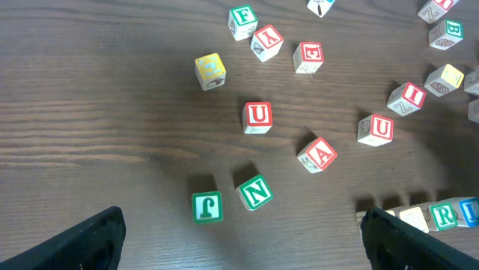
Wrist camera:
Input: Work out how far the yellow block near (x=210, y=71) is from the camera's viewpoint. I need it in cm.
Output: 29.4 cm
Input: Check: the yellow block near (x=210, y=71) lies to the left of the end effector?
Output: yes
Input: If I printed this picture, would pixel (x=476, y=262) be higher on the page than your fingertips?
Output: no
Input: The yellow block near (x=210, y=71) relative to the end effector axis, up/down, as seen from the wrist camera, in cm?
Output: up by 1.2 cm
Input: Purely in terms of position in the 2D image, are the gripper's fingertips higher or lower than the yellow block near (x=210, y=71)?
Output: lower
